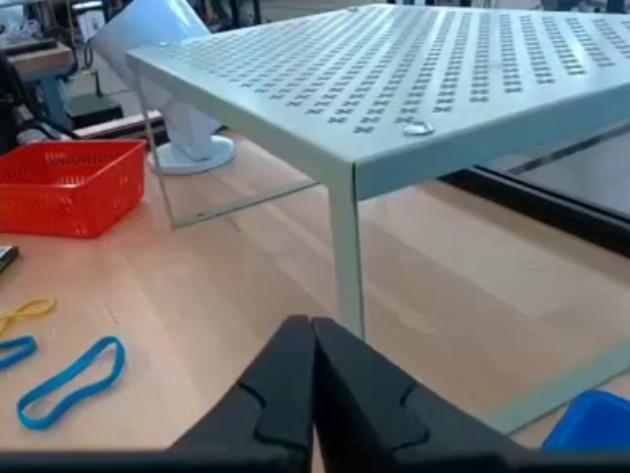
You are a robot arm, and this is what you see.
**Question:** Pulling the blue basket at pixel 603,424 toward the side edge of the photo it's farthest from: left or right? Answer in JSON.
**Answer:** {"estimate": "left"}

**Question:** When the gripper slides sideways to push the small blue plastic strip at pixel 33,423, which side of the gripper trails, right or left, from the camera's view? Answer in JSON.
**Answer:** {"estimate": "right"}

